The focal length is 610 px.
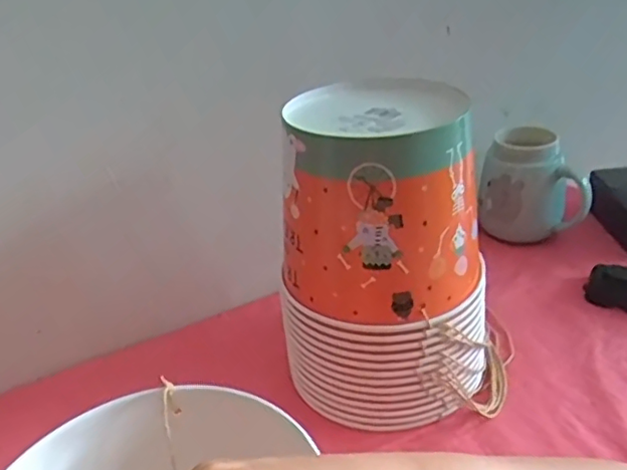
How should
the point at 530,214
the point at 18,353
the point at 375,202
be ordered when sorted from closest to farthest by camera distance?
the point at 375,202, the point at 18,353, the point at 530,214

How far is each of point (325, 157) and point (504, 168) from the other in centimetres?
34.2

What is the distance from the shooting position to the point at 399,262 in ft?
1.320

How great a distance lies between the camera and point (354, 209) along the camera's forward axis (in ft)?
1.286

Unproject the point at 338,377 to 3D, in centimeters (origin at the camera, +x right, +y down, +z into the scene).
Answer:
(1.9, 10.8, 46.5)

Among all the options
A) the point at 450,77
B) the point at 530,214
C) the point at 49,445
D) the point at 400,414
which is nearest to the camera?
the point at 49,445

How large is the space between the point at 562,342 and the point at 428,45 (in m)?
0.411

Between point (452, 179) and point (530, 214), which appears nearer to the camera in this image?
point (452, 179)

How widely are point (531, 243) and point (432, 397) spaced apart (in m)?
0.291

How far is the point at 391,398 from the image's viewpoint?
1.505 feet

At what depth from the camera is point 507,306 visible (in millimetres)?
587

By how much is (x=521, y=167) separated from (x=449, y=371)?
11.57 inches

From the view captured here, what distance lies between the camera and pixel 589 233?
2.160 ft

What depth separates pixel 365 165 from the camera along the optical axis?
37.8cm

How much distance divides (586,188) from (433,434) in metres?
0.340

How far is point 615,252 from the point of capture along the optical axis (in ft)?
2.125

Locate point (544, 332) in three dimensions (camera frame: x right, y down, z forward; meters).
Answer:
(0.209, 0.089, 0.553)

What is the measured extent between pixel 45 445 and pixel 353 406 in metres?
0.237

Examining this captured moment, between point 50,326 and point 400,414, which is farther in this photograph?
point 50,326

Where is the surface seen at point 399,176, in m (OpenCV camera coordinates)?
(0.054, -0.037, 0.382)

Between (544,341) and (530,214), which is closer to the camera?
(544,341)

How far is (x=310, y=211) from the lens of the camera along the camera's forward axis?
412 mm

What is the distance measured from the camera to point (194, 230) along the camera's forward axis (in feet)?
1.943
